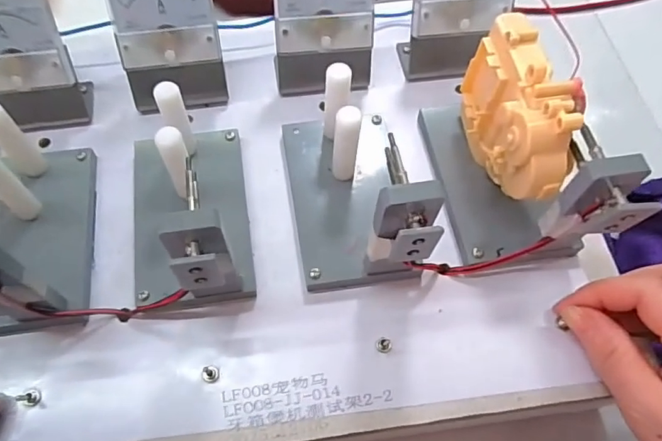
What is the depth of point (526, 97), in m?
0.24
